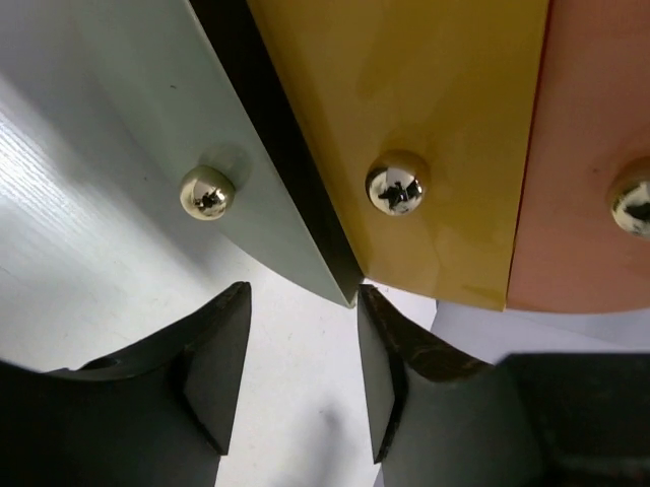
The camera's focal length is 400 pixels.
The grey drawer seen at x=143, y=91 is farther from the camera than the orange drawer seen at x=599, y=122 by 4.8 cm.
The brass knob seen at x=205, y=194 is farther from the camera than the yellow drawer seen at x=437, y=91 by 5.7 cm.
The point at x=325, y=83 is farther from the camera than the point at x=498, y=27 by 3.4 cm.
